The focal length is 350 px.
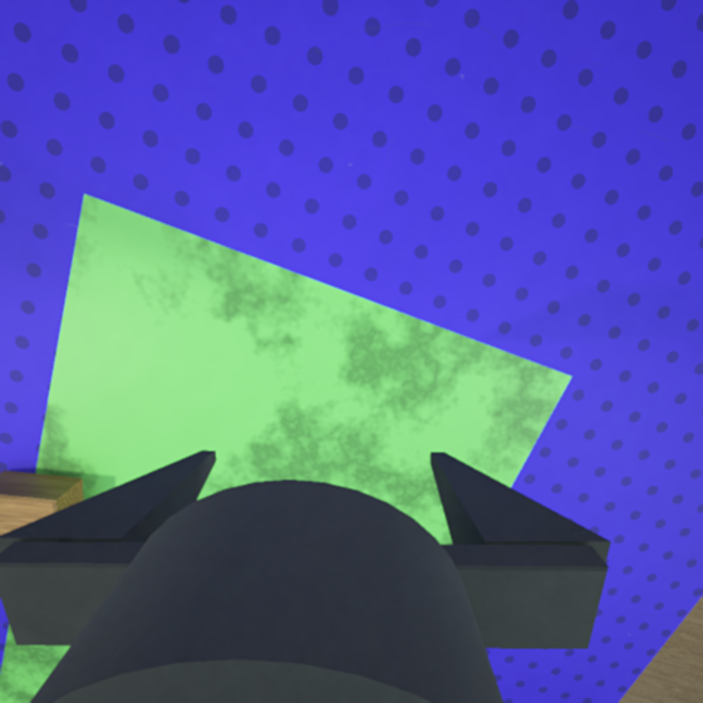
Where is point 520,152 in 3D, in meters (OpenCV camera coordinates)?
(0.092, -0.108, 0.188)

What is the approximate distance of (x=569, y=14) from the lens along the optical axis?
173mm

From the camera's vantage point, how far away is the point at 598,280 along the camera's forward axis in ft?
0.679

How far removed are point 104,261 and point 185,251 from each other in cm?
4.5

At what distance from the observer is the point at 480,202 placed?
0.193m

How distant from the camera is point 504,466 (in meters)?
0.237

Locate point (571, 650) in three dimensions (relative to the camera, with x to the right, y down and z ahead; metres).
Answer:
(0.181, 0.245, 0.283)

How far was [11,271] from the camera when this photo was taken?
0.193m

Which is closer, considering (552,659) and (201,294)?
(201,294)

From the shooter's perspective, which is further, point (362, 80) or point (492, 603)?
point (362, 80)

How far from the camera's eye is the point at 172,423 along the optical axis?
0.721 feet

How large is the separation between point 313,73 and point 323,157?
0.127 ft

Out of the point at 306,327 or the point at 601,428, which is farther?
the point at 601,428

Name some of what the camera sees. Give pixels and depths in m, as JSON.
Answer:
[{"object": "block", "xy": [34, 497], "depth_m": 0.204}]

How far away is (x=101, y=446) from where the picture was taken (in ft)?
0.728

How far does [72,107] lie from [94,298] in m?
0.096

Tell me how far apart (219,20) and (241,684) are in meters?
0.241

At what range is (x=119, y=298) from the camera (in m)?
0.199
